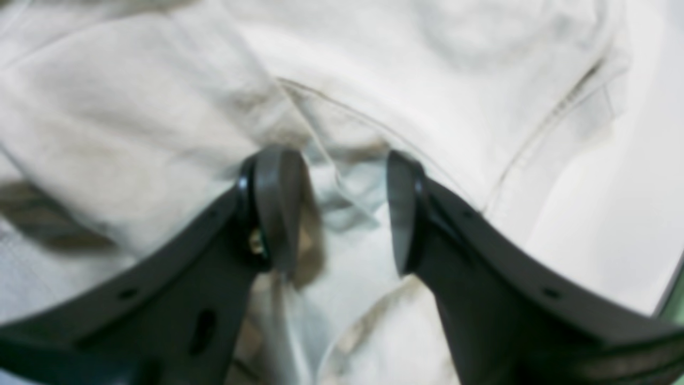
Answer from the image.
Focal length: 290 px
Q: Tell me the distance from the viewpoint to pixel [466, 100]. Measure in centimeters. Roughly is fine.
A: 12
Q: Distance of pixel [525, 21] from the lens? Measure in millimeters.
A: 116
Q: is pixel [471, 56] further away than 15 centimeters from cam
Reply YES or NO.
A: NO
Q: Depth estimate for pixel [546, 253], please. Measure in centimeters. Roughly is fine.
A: 14
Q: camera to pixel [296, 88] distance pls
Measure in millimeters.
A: 102
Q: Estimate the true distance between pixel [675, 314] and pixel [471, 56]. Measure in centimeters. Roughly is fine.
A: 19
